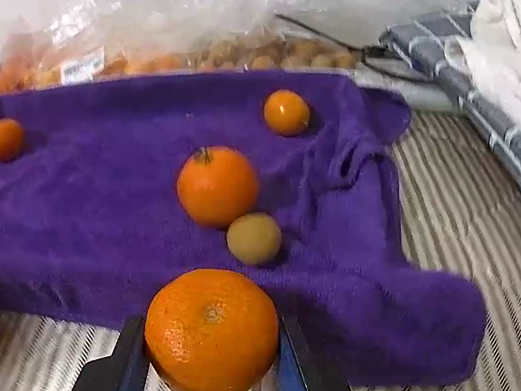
gripper aperture needed for the orange fruit located at x=212, y=327? Report lengths in m. Round it. Reply in plain English.
Answer: Around 0.04 metres across.
Which is farther out, the purple towel or the orange fruit located at x=212, y=327? Reply in plain English.
Answer: The purple towel is the farther one.
